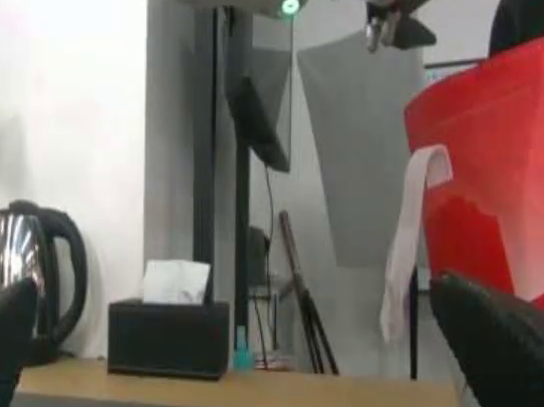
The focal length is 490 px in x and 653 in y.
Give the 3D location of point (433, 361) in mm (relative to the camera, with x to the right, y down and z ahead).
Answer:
(878, 664, 2848)

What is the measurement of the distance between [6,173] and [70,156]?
0.506 feet

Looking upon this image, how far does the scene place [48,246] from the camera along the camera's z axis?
0.87m

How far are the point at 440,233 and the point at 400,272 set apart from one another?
1.49 inches

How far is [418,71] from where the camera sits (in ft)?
5.28

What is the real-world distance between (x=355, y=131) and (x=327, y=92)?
0.15 meters

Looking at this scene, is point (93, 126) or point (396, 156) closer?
point (93, 126)

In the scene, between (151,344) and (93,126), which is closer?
(151,344)

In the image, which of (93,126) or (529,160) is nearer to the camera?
(529,160)

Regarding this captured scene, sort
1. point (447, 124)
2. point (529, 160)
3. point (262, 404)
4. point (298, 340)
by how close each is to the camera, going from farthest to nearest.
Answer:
point (298, 340) > point (262, 404) > point (447, 124) > point (529, 160)

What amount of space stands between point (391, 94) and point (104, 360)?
1141 millimetres

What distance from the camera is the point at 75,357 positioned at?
924 mm

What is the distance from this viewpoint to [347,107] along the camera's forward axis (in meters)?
1.79

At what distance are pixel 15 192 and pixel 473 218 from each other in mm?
902

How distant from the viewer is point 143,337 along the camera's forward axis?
2.638 ft

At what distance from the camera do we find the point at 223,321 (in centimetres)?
82.0

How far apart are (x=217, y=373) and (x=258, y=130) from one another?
0.43 meters

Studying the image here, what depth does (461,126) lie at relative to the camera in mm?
387

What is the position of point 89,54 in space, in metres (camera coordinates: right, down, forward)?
(-0.367, -0.226, 0.962)

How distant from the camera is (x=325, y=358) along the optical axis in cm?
301.2

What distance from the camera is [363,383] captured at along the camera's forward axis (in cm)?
84.9

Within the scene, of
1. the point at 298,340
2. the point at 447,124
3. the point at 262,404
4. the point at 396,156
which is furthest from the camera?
the point at 298,340

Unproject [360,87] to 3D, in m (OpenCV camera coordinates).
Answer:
(0.292, -0.289, 1.743)
